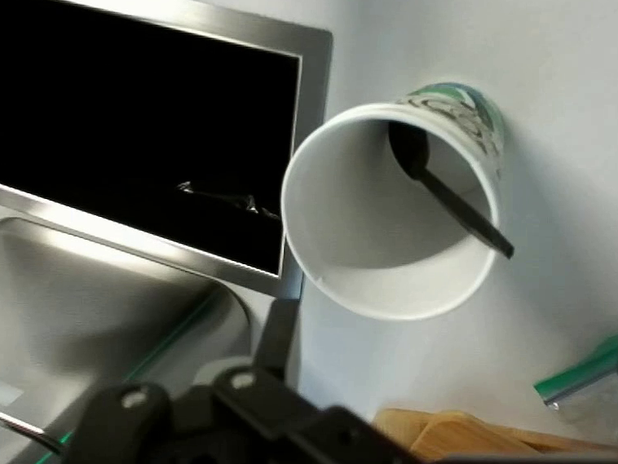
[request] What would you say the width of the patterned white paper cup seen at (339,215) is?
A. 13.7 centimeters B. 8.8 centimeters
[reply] B.
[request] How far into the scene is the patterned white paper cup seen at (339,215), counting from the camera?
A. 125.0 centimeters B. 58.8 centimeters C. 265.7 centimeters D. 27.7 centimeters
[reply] D.
